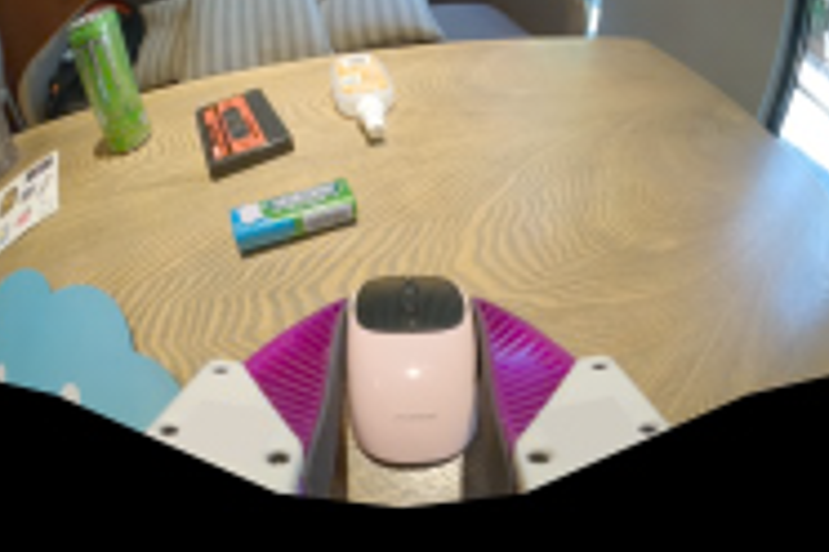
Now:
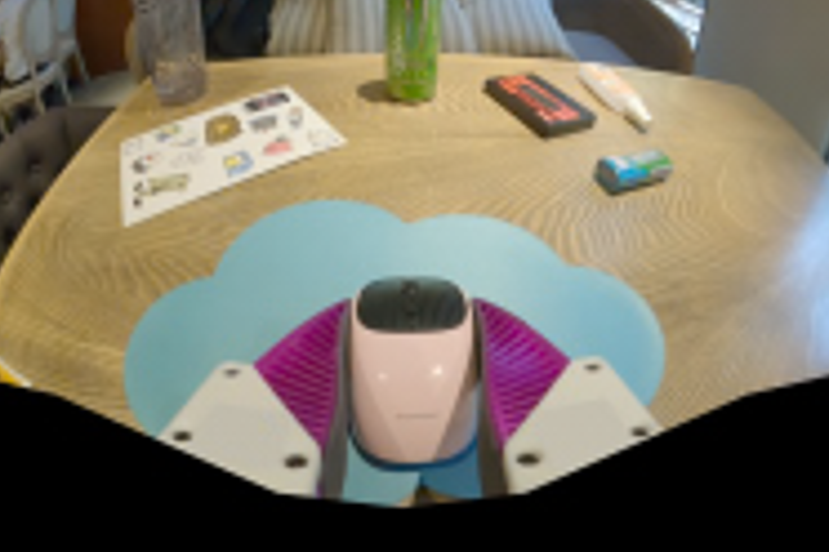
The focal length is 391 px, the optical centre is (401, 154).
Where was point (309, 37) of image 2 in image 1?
[170, 64]
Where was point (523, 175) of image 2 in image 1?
[161, 240]
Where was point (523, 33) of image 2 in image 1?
[382, 20]
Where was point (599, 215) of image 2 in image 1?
[211, 294]
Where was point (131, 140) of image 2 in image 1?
out of view
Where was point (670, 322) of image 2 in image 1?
hidden
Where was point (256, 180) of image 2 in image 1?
[8, 253]
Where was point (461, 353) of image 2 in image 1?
moved
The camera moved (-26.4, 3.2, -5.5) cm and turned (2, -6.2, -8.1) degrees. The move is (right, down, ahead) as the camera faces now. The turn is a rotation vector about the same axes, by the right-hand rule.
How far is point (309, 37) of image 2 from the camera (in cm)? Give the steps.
In image 1: (170, 64)
Lens distortion: too large to triangulate
Depth by eye ≈ 114.5 cm
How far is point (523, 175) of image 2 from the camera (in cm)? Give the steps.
In image 1: (161, 240)
Lens distortion: too large to triangulate
Depth by eye ≈ 31.9 cm
